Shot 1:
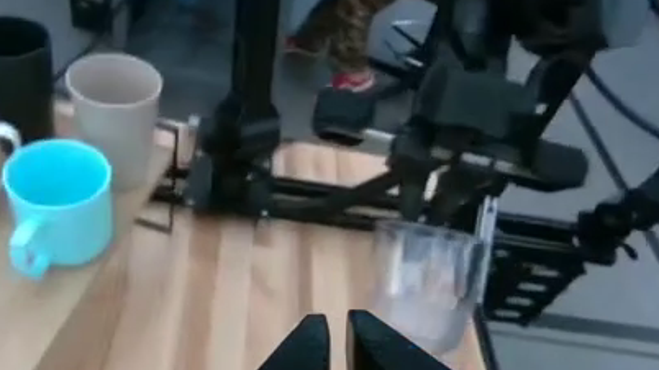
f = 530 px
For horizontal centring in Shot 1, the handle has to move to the right.
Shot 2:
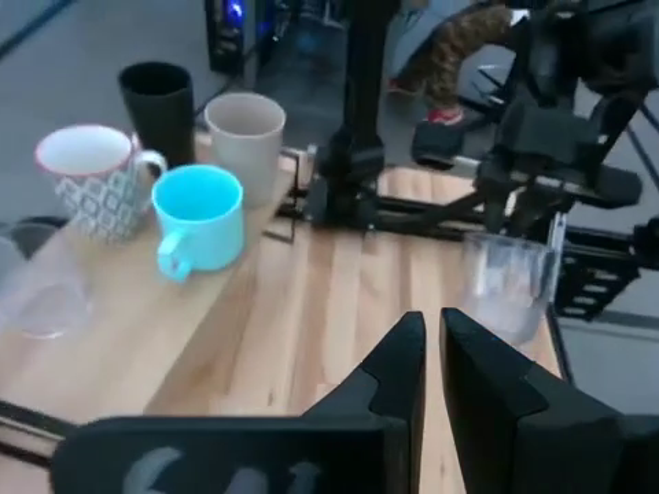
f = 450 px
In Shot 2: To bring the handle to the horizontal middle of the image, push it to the right.
